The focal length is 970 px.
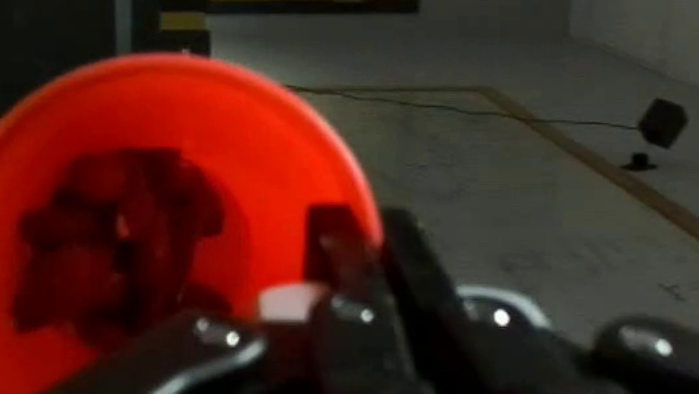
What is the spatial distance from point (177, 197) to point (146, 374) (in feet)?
0.26

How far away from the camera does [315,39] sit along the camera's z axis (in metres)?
3.64

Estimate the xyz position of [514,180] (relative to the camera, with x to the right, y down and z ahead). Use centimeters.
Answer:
(36.6, -3.9, 232.9)

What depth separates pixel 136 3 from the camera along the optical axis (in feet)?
4.47

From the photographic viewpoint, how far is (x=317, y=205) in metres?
0.17

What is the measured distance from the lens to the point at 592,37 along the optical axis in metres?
3.68

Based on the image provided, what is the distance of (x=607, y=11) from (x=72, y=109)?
357.1cm

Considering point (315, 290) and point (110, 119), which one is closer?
point (315, 290)

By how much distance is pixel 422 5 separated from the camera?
12.380 ft

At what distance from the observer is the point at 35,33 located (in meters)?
1.33

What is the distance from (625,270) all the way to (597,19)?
1.95 m

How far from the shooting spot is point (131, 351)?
11.5 centimetres

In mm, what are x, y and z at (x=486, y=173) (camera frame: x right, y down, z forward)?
(311, -55, 2367)

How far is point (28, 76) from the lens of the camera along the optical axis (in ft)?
4.44

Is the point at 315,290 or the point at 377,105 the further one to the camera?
the point at 377,105

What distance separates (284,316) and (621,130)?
8.714 feet

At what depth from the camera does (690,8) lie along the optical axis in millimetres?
3081

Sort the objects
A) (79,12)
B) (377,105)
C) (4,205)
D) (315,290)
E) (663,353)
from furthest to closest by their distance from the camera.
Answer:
(377,105) > (79,12) > (4,205) > (315,290) > (663,353)

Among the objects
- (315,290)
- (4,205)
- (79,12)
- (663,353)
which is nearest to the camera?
(663,353)

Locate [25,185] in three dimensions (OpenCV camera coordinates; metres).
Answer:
(-0.061, -0.002, 0.177)

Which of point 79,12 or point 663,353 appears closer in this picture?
point 663,353

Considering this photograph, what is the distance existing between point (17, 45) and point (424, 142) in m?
1.43

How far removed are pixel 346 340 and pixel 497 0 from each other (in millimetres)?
3804
